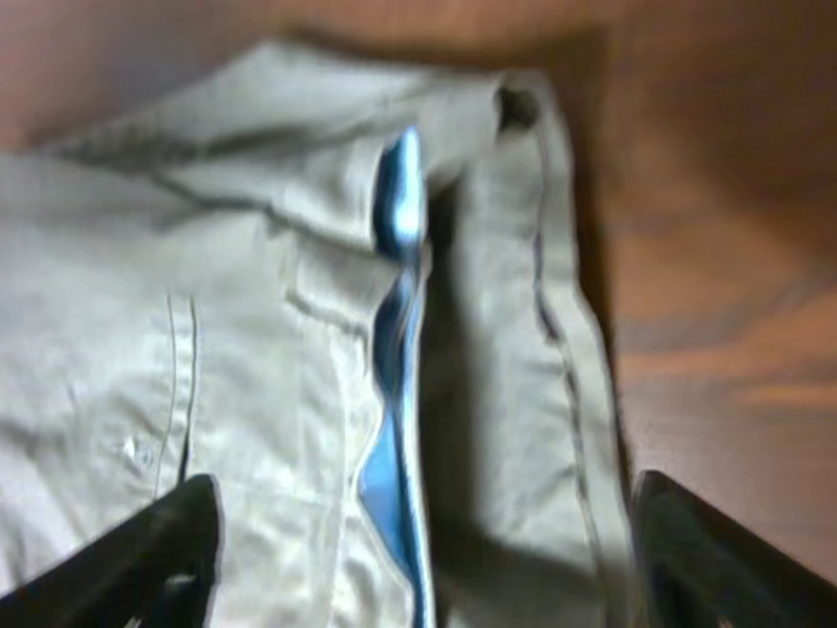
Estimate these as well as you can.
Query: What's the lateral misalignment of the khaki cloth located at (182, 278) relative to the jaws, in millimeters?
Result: 97 mm to the left
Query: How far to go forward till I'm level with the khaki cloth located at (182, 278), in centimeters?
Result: 13.6 cm
